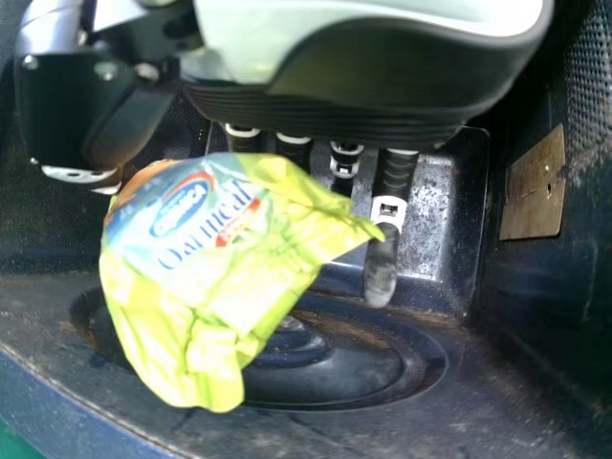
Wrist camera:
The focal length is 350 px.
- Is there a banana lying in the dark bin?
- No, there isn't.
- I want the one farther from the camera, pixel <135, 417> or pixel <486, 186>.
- Between pixel <486, 186> and pixel <135, 417>, the one that lies farther from the camera is pixel <486, 186>.
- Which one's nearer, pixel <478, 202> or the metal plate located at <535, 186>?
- The nearer to the camera, of pixel <478, 202> and the metal plate located at <535, 186>, is the metal plate located at <535, 186>.
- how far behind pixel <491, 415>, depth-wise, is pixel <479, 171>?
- Pixel <479, 171> is more remote from the camera than pixel <491, 415> by 0.256 metres.
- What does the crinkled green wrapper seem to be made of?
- It looks like thin, flexible plastic film.
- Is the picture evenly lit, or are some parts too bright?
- Parts of the wrapper and the white casing at the top look washed out by bright light, while the bin around them is dark.
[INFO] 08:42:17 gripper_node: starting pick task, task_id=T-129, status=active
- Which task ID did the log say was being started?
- T-129
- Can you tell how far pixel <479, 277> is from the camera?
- From the lens, pixel <479, 277> is about 0.335 metres away.
